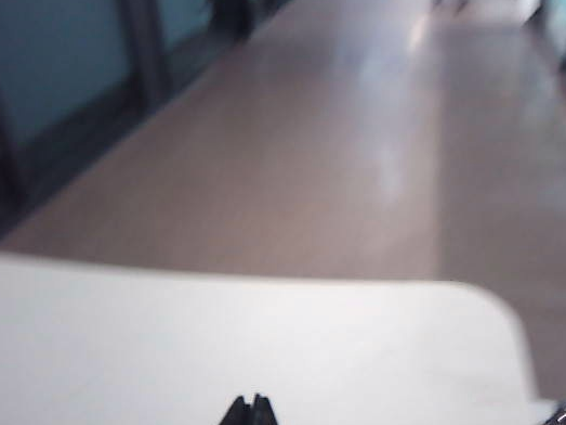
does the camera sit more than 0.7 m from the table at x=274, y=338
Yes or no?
no

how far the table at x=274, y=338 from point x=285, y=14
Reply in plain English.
They're about 3.49 m apart.

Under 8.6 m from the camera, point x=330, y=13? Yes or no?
yes

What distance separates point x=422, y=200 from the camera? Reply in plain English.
It's 1.64 m away.

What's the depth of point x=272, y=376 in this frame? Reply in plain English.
Depth: 0.34 m.

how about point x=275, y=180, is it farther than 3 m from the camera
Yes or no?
no

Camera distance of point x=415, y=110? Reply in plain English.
The camera is 2.24 m from point x=415, y=110.

